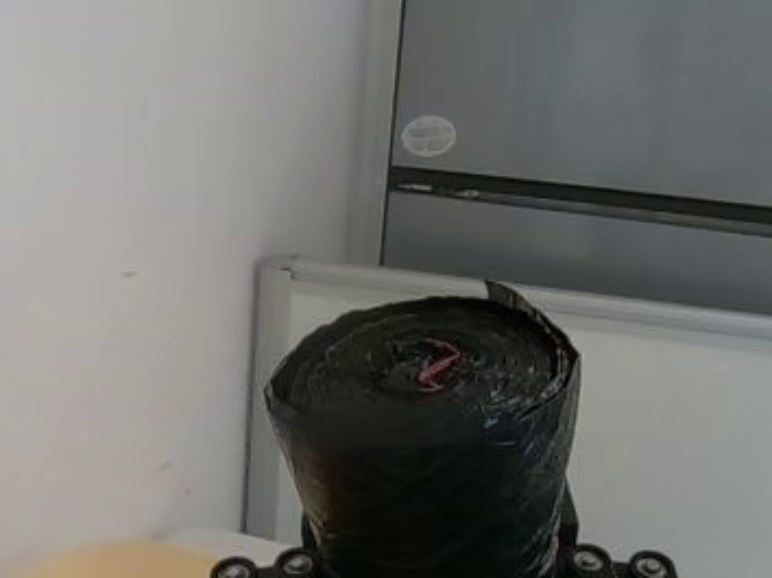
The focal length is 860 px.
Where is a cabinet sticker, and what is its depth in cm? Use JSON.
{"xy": [430, 138], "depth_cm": 116.5}
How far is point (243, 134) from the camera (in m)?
0.77
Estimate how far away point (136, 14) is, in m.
0.58
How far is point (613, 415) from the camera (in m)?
0.84
